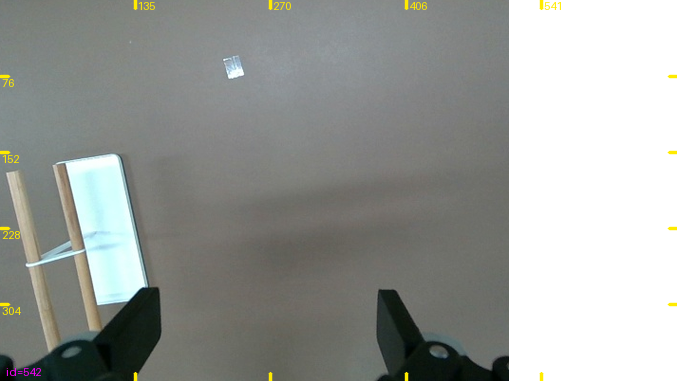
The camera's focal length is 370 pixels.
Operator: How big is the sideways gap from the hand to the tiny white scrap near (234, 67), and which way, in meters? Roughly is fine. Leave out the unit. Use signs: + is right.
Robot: -0.08
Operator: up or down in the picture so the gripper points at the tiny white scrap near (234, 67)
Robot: up
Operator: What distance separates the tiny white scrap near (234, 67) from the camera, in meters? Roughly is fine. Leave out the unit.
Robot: 0.55
